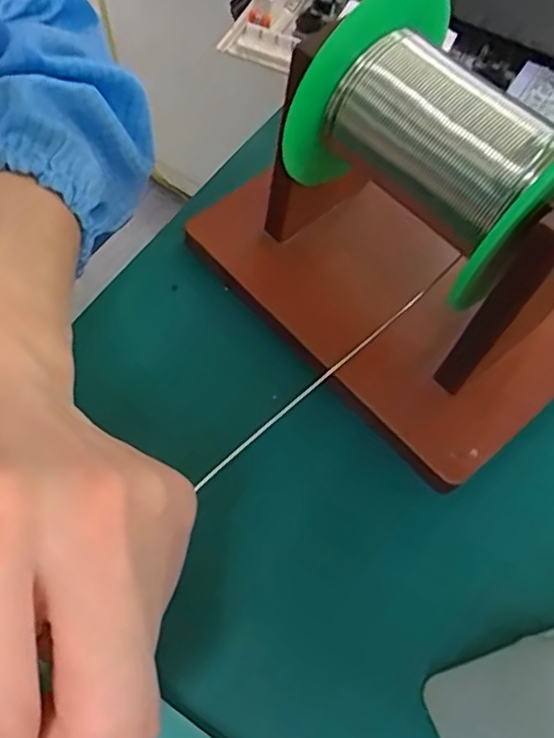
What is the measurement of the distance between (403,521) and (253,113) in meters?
0.788

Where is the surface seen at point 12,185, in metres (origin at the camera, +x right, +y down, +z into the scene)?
(-0.096, -0.067, 0.226)

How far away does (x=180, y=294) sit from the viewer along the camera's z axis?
253mm

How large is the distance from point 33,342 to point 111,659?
0.320 ft

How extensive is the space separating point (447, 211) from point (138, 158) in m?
0.157

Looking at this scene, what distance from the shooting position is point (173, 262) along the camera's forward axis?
25.7cm

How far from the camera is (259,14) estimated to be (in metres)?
0.307

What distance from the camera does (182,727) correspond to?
0.178 m

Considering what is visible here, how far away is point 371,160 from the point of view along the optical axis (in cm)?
20.7

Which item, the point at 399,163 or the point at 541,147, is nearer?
the point at 541,147

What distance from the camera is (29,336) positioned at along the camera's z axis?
18.8cm

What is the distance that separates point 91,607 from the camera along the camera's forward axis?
0.127 m

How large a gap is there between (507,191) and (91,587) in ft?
0.484

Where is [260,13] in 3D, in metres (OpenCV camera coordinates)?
(-0.009, -0.167, 0.306)

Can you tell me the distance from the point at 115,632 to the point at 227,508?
92mm

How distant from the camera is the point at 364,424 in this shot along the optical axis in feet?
0.755

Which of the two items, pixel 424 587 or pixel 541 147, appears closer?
pixel 541 147

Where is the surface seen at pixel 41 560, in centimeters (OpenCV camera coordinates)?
(-4.6, 3.7, 12.3)

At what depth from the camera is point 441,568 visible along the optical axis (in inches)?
8.70
